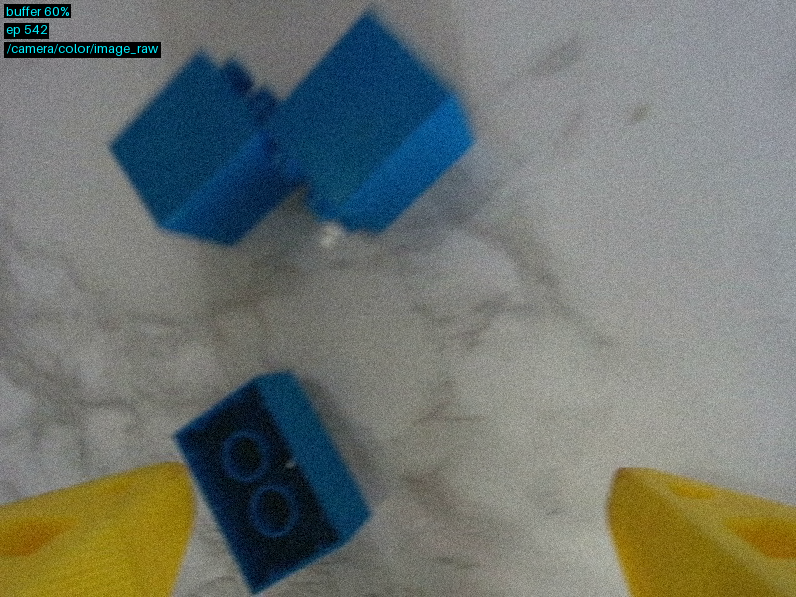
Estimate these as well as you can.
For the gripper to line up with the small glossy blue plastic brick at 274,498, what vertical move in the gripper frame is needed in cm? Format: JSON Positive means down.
{"down_cm": 3.2}
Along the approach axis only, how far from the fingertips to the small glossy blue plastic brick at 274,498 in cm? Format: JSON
{"answer_cm": 2.8}
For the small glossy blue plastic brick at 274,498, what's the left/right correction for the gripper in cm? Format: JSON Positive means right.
{"right_cm": -3.4}
